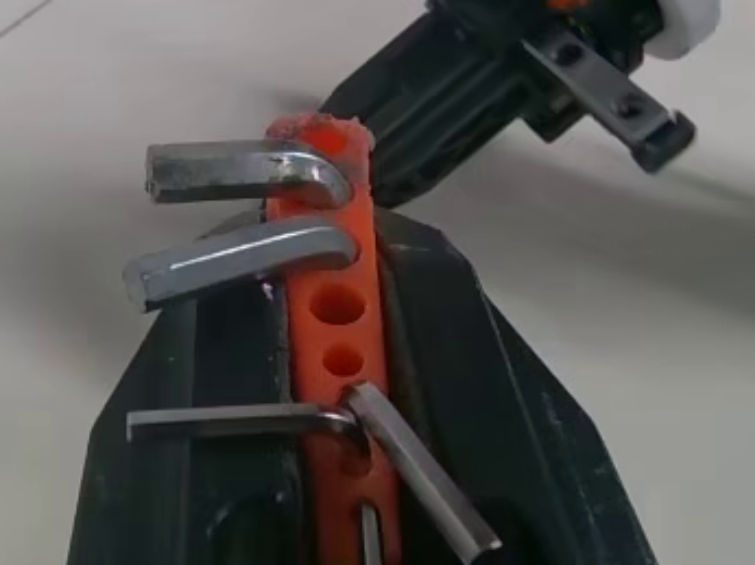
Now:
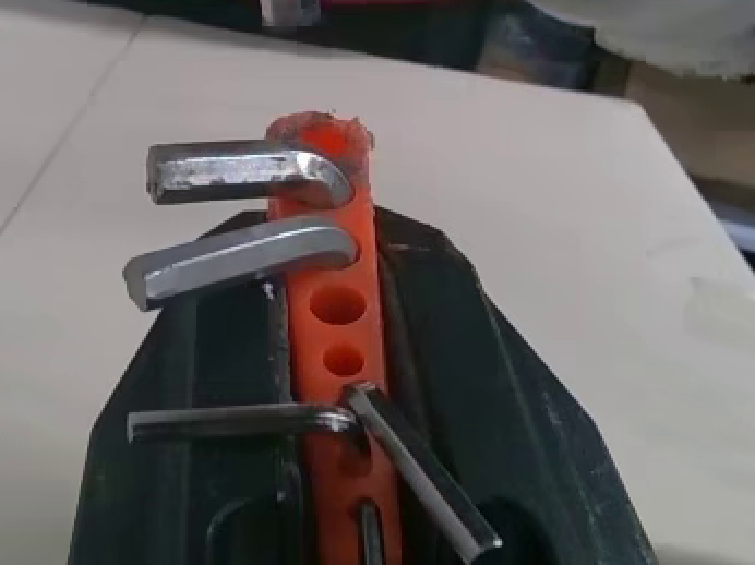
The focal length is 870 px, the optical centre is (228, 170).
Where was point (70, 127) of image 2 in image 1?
out of view
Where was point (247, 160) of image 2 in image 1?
moved
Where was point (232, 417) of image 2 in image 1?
on the gripper
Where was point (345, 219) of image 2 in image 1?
on the gripper
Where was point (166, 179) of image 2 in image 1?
moved
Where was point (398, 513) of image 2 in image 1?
on the gripper
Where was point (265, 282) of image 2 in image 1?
on the gripper
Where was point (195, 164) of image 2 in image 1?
moved
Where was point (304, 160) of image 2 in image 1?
moved
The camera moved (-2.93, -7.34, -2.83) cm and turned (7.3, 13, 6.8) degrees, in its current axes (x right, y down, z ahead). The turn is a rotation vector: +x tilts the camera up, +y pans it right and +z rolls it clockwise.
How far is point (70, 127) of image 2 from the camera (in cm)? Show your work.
Match in image 1: out of view, so can't triangulate
Depth by eye ~ 49.1 cm
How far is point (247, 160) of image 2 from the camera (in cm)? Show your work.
Match in image 1: it moved, so can't triangulate
Depth by eye ~ 7.4 cm
